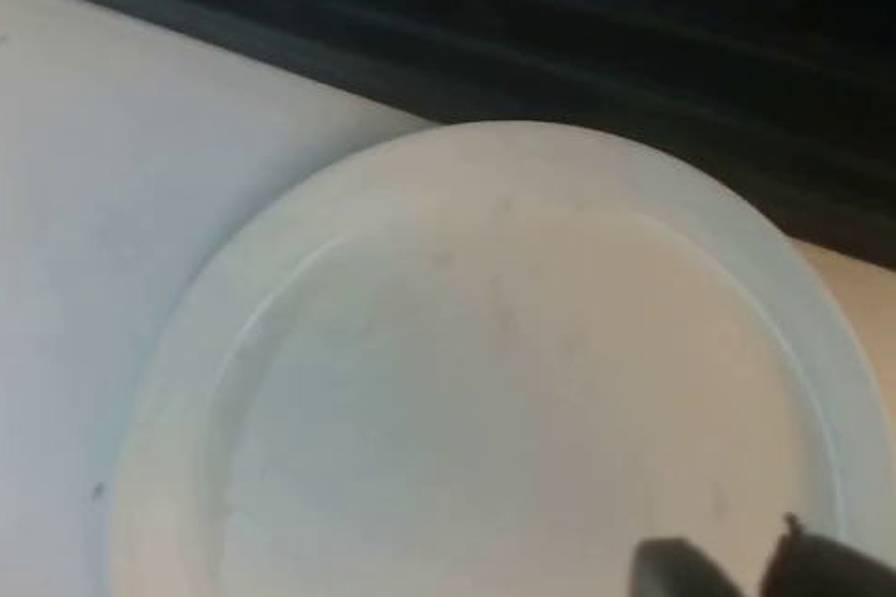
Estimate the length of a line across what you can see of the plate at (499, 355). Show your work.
Real span ~ 19.1 cm
Edge pixels: (117, 480), (895, 480)
Apparent span = 895 - 117 = 778 px
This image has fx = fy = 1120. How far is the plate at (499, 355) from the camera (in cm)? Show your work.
Distance = focal length * real span / apparent span = 1120 * 19.1 / 778 = 27.5 cm
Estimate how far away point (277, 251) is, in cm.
30.9
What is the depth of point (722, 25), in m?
0.24
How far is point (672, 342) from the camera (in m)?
0.26
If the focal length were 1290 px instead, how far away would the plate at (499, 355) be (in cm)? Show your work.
Distance = focal length * real span / apparent span = 1290 * 19.1 / 778 = 31.7 cm
